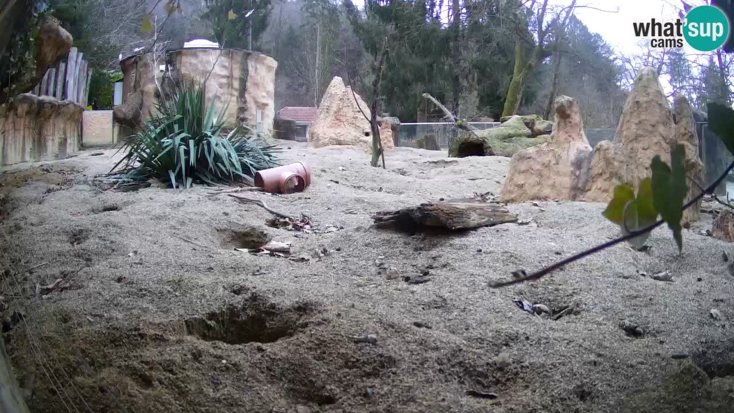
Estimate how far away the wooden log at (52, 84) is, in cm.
762.3
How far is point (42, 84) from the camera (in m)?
7.36
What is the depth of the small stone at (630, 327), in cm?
195.4
